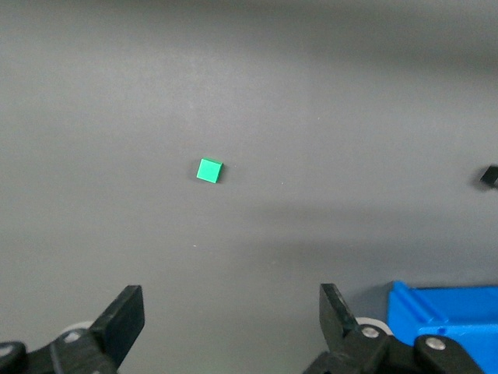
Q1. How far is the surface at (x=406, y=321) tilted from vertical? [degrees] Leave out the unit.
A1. 7

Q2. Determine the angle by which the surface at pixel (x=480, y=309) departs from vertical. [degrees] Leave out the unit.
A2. 4

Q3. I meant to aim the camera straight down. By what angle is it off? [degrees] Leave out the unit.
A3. 9

